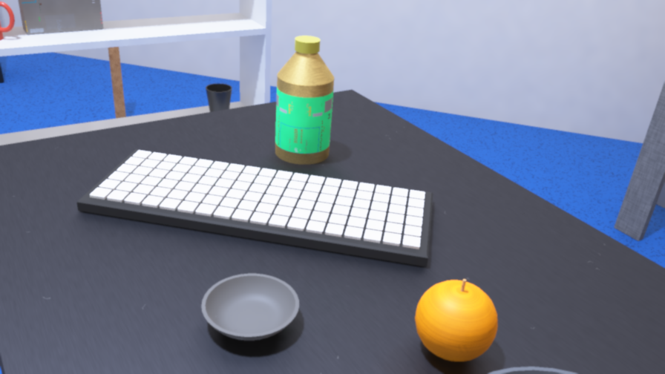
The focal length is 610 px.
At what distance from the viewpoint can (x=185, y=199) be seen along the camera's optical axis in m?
0.629

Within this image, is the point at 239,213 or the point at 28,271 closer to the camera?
the point at 28,271

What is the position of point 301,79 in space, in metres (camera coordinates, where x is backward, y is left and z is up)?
(-0.706, 0.036, 0.125)

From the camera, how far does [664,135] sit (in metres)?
2.220

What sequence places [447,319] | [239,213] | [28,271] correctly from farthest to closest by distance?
[239,213] > [28,271] > [447,319]

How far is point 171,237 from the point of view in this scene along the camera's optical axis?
597 millimetres

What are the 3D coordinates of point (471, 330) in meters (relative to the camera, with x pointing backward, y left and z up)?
(-0.443, -0.101, -0.105)

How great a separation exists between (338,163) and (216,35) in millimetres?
938

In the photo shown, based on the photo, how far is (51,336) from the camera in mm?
469

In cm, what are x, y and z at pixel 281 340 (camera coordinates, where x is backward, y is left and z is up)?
(-48.2, 4.0, -12.2)

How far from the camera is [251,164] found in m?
0.745

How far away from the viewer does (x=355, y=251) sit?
0.586m

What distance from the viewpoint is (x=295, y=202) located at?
2.102ft

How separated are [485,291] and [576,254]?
0.420ft

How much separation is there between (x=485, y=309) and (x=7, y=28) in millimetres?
1325

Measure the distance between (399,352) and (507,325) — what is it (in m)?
0.104

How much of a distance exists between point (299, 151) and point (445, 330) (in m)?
0.357

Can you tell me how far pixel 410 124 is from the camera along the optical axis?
892mm

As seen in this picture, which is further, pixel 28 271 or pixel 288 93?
pixel 288 93

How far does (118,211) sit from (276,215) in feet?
0.526

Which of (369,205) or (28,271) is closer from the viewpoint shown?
(28,271)

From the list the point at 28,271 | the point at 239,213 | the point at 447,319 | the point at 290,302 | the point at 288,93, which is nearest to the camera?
the point at 447,319

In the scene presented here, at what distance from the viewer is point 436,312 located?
1.482 feet
